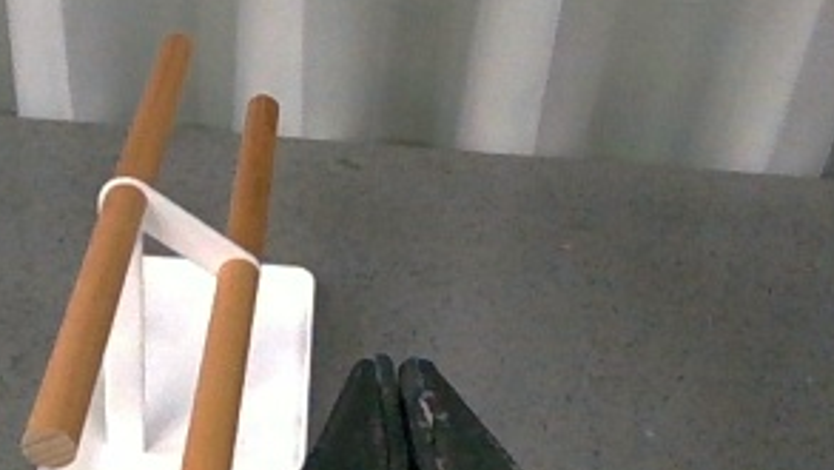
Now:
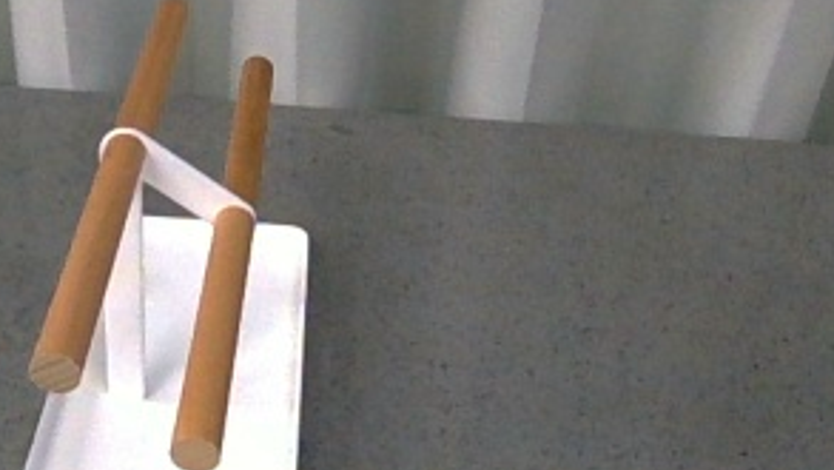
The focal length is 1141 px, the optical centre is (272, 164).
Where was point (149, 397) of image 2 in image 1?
[149, 449]
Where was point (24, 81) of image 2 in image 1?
[24, 112]
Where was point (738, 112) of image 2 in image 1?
[754, 146]
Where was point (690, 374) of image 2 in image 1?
[708, 426]
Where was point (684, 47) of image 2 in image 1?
[699, 79]
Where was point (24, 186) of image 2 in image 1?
[22, 222]
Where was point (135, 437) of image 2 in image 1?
out of view
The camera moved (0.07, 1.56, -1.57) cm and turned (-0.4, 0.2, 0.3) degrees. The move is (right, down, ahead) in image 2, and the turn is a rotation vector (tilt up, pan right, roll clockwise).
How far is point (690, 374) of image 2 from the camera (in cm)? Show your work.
In image 1: (708, 426)
Lens distortion: small
With the camera's turn undone = (708, 426) rotated by (0.4, -0.2, -0.3) degrees = (704, 415)
Shift in y = 415 - 374 = 41 px
Pixels from centre = 415 - 164 = 251 px
Depth = (focal length * move down - pixels from centre * move ahead) / shift = (1141 * 1.56 - 251 * (-1.57)) / 41 = (1779.96 - (-394.07)) / 41 = 2174.03 / 41 = 53.0 cm
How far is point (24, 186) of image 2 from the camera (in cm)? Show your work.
In image 1: (22, 222)
Lens distortion: small
With the camera's turn undone = (22, 222) rotated by (0.4, -0.2, -0.3) degrees = (18, 215)
Shift in y = 215 - 186 = 29 px
Pixels from centre = 215 - 164 = 51 px
Depth = (focal length * move down - pixels from centre * move ahead) / shift = (1141 * 1.56 - 51 * (-1.57)) / 29 = (1779.96 - (-80.07)) / 29 = 1860.03 / 29 = 64.1 cm
